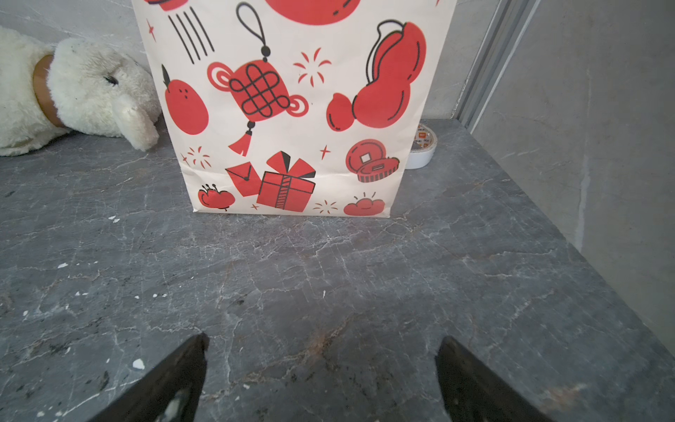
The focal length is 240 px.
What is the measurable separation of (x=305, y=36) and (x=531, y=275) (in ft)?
0.868

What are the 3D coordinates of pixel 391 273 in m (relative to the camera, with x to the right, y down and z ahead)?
(0.061, 0.053, 0.213)

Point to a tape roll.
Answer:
(424, 146)

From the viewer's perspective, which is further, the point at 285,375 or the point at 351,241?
the point at 351,241

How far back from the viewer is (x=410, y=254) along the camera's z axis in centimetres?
22.7

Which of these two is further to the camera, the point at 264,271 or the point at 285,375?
the point at 264,271

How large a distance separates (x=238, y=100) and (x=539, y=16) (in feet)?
1.430

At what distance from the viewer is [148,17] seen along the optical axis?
5.28 inches

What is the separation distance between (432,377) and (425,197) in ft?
0.582

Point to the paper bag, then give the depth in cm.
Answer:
[292, 109], 16.6 cm

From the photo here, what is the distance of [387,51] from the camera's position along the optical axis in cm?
14.8

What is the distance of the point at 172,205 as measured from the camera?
25.7cm

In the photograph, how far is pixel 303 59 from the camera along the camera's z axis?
144mm

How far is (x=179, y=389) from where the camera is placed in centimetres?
7.6

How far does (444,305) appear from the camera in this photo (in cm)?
19.5

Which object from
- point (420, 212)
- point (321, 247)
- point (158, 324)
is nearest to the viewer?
point (158, 324)

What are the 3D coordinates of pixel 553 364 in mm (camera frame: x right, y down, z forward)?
(166, 103, 170)

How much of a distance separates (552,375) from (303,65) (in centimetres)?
25.9

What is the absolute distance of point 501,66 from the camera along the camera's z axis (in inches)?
15.01
